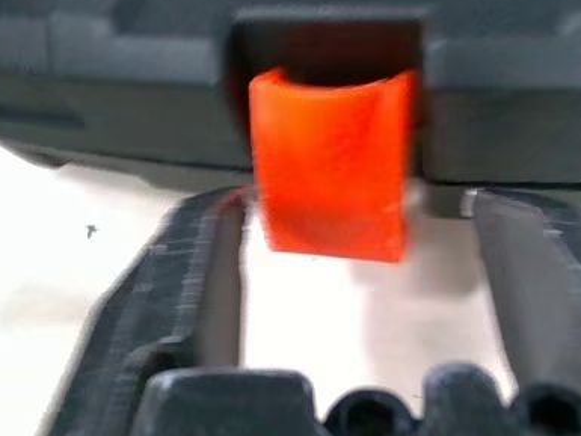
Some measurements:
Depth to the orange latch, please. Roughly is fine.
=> The orange latch sits about 10 cm away.
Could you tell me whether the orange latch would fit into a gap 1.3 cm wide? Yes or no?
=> No.
